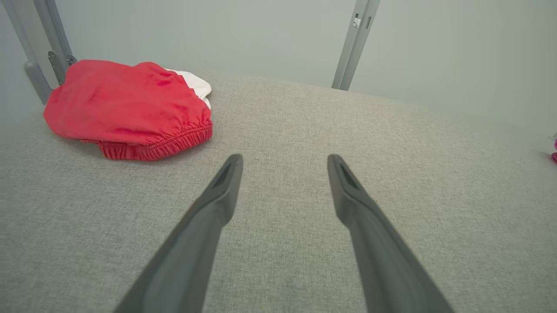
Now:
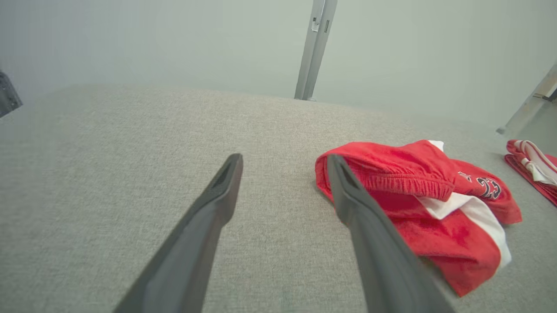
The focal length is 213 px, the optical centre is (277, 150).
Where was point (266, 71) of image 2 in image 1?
[305, 64]
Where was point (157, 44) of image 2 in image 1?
[207, 34]
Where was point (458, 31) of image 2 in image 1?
[507, 31]
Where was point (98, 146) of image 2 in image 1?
hidden
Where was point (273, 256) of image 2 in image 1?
[322, 205]
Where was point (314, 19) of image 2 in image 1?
[356, 15]
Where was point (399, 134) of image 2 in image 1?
[440, 124]
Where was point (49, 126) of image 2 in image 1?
hidden
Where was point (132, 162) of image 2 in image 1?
hidden
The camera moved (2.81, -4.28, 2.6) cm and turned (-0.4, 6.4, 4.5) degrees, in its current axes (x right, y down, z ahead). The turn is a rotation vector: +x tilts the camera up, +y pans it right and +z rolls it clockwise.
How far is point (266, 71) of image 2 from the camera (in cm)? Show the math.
In image 1: (305, 64)
Lens distortion: small
Without the rotation = (305, 64) rotated by (0.4, -6.4, -4.5) degrees = (274, 62)
Parallax in y = 62 - 71 = -9 px, too small to triangulate
Depth: about 70.7 cm
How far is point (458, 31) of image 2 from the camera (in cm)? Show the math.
In image 1: (507, 31)
Lens distortion: too large to triangulate
Depth: about 67.9 cm
